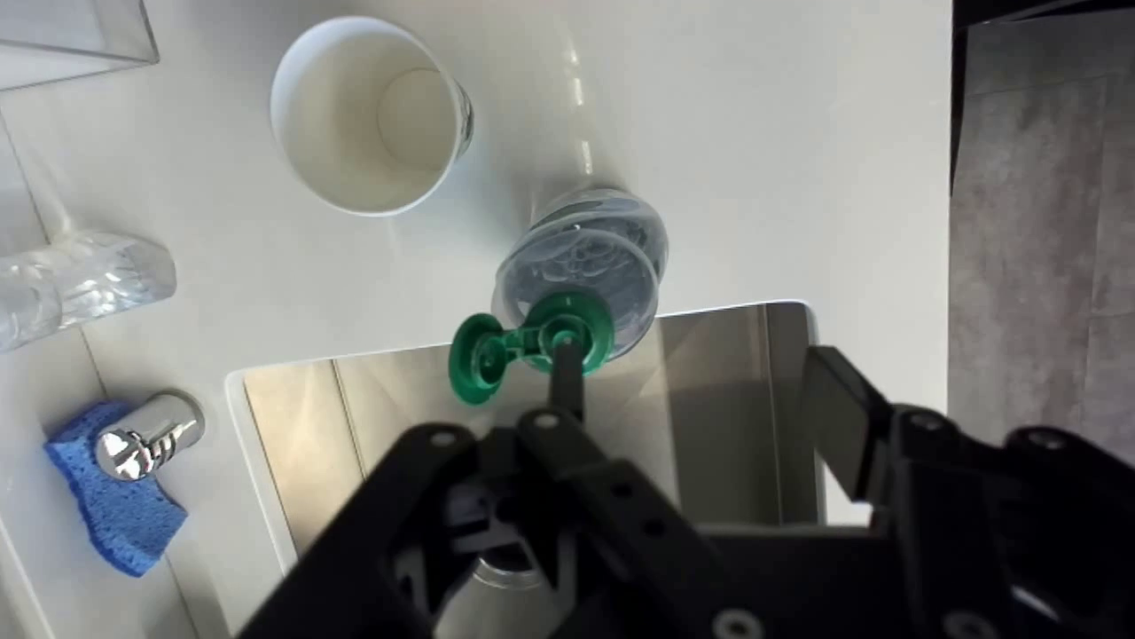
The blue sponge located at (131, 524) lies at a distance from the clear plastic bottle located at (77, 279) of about 17.0 cm.
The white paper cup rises 10.9 cm from the countertop.
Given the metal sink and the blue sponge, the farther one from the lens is the metal sink.
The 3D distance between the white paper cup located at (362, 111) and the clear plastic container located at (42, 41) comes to 15.9 cm.
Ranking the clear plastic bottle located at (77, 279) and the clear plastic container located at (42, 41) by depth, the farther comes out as the clear plastic bottle.
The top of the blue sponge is 7.2 cm above the countertop.
